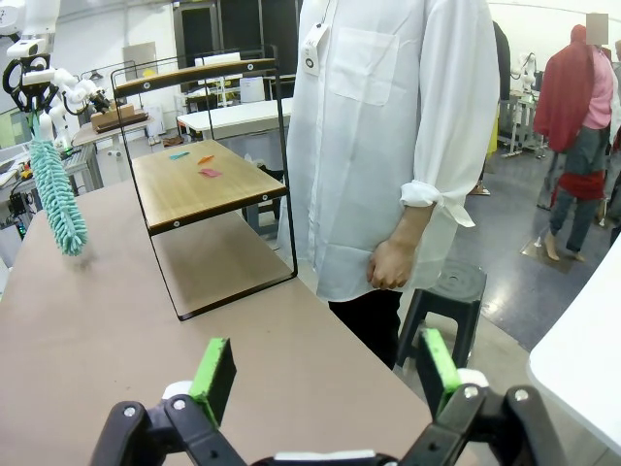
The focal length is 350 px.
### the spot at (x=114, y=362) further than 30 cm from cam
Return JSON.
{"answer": true}

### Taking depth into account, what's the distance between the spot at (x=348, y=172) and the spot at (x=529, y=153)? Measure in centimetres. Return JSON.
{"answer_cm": 421.7}

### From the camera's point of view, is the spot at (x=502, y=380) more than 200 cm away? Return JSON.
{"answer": false}

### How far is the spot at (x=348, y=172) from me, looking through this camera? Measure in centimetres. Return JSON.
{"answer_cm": 64.9}

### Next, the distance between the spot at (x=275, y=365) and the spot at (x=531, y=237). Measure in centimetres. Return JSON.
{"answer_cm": 230.3}

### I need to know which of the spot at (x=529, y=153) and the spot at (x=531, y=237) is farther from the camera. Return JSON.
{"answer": "spot at (x=529, y=153)"}

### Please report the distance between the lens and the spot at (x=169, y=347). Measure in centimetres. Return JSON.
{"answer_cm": 45.1}

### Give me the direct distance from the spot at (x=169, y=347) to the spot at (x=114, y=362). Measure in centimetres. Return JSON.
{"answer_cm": 8.6}

